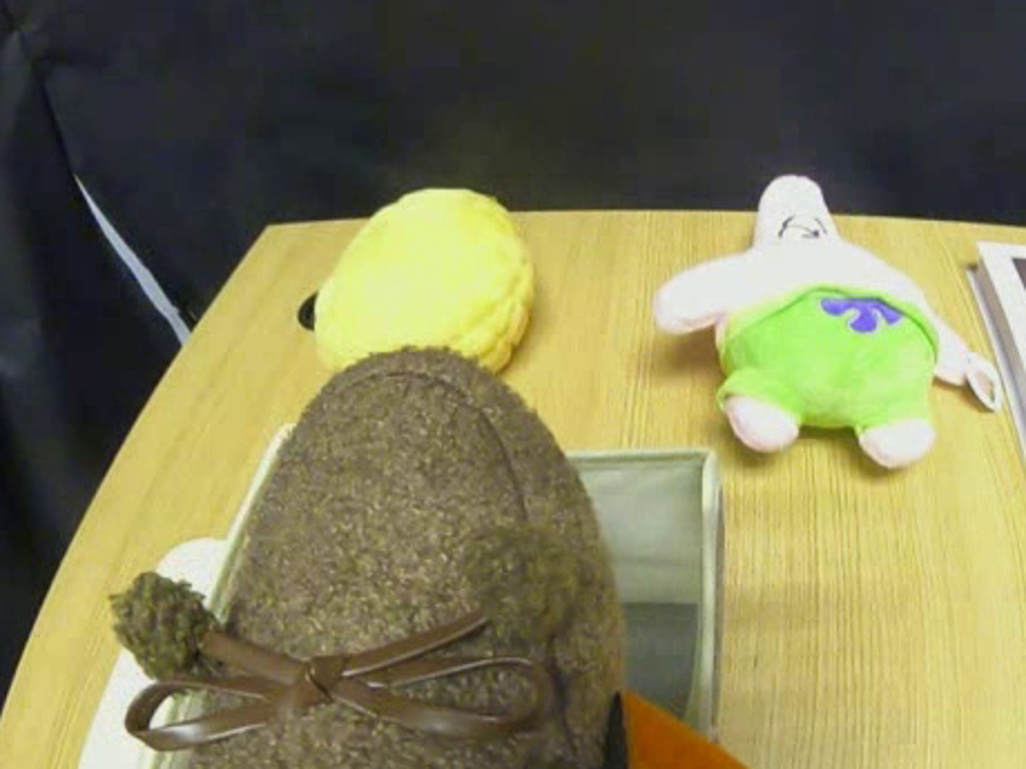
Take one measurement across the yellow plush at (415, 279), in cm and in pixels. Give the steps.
Real size ≈ 14.4 cm
Edge pixels: (327, 278), (532, 281)
Apparent size = √((532 − 327)² + (281 − 278)²) = 205 px
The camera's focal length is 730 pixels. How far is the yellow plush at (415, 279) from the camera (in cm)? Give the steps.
Distance from the camera = focal length × real size / apparent size = 730 × 14.4 / 205 = 51.3 cm
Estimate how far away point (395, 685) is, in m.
0.112
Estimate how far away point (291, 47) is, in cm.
64.1
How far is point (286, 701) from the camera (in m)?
0.107
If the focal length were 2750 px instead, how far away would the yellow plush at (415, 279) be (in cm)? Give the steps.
Distance from the camera = focal length × real size / apparent size = 2750 × 14.4 / 205 = 193.2 cm
